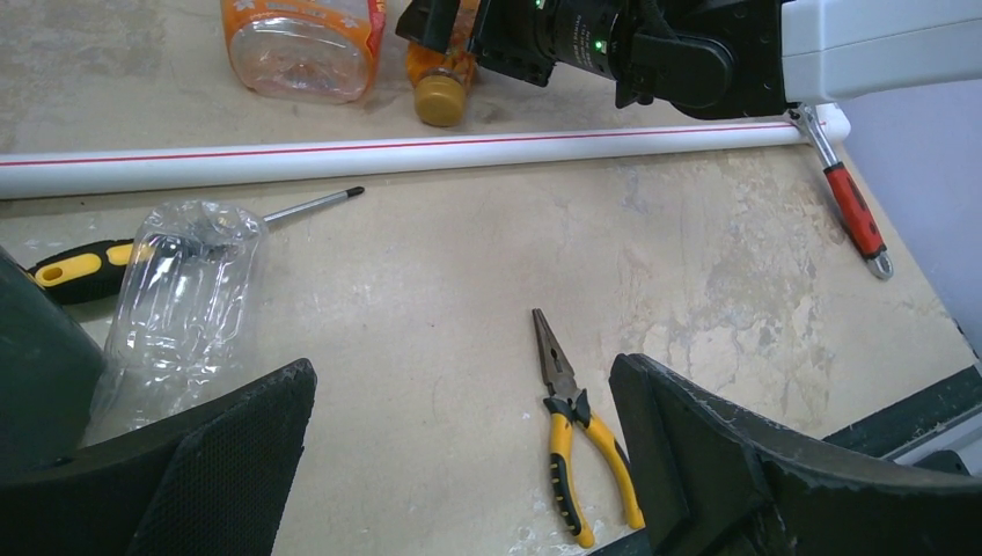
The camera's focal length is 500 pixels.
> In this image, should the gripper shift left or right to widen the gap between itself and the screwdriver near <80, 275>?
right
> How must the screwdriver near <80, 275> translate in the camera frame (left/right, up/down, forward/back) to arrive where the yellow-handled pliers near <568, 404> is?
10.9 inches to the right, then 3.5 inches down, then 3.2 inches forward
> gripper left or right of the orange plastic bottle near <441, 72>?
right
